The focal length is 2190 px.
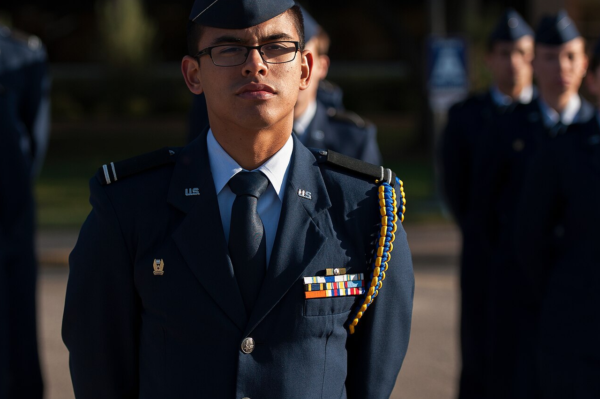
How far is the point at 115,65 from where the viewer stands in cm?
6586

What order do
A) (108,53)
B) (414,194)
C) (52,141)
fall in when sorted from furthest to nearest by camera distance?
(108,53), (52,141), (414,194)

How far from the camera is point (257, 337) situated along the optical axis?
4.68 meters

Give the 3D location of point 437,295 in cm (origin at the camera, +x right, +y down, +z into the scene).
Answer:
(125, 87, 1993)

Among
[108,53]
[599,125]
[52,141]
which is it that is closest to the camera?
[599,125]

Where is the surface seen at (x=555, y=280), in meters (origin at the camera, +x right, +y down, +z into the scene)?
(0.99, 0.32, 8.55)

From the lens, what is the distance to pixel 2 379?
9.37m

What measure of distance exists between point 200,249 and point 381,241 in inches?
17.1

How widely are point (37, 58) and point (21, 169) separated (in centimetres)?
132

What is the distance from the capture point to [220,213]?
478cm

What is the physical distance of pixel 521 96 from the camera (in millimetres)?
11789

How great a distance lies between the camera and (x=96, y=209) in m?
4.84

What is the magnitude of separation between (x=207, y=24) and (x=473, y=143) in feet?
23.4

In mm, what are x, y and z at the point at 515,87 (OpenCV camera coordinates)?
(1154, -600, 11717)

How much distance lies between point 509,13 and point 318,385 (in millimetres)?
7281

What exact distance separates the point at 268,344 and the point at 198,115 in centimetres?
484

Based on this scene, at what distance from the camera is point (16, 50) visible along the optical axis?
35.7 feet

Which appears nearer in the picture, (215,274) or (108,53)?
(215,274)

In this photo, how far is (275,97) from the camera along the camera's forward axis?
4674 millimetres

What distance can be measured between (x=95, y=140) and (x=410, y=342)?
132 ft

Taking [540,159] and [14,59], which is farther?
[14,59]

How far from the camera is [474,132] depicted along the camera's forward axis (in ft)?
38.5

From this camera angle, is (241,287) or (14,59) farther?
(14,59)
